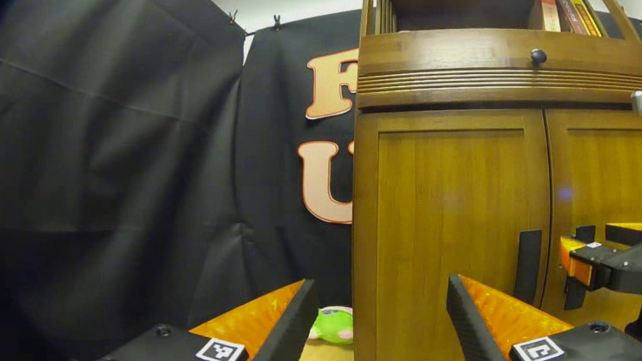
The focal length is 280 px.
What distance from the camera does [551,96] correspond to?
0.29 metres

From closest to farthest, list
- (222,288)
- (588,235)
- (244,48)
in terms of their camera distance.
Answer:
(588,235) < (222,288) < (244,48)

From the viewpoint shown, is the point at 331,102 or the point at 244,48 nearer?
the point at 331,102

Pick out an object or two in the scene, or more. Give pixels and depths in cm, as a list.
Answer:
- round knob (538, 56): 28.6 cm
- wooden shoe cabinet (512, 221): 32.4 cm
- green plush toy (331, 324): 60.0 cm

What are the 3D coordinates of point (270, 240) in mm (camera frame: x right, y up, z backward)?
(-204, -268, -1071)

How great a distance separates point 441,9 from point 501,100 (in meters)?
0.67

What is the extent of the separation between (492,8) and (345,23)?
2.025ft

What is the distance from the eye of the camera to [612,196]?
0.26 meters

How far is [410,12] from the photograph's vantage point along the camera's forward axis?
30.50 inches

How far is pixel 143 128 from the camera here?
73.6 cm

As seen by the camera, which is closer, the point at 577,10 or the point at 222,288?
the point at 577,10

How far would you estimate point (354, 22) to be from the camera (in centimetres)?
99.7

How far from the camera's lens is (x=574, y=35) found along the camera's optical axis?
0.877 feet

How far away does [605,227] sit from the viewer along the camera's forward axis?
26.0cm

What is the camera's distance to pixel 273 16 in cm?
123.1

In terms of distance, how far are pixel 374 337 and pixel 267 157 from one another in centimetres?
85.7

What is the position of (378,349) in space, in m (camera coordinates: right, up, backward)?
(0.079, -0.336, -0.394)

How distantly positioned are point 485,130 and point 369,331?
1.357ft
